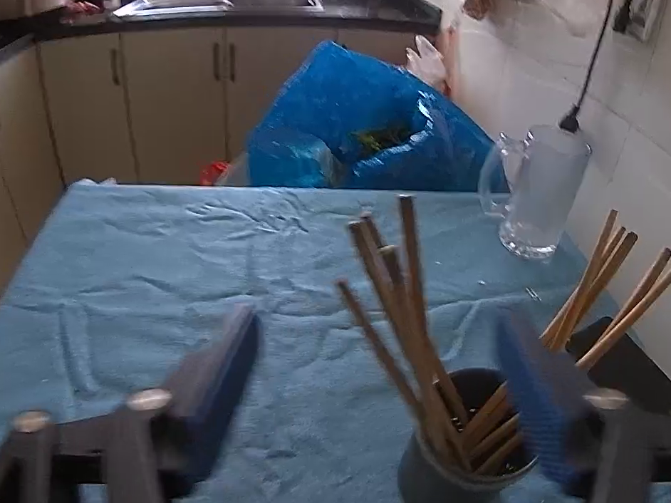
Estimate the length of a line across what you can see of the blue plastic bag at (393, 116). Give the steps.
Real size ~ 37.9 cm
Opposite edges: (269, 113), (471, 119)
Apparent size = sqrt((471 - 269)**2 + (119 - 113)**2) = 202 px
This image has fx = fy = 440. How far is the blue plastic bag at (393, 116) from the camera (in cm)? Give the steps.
Depth = focal length * real size / apparent size = 440 * 37.9 / 202 = 82.6 cm
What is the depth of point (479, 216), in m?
0.593
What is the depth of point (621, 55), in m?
0.589
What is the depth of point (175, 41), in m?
1.265
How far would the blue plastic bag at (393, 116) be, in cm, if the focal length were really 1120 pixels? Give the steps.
Depth = focal length * real size / apparent size = 1120 * 37.9 / 202 = 210.1 cm
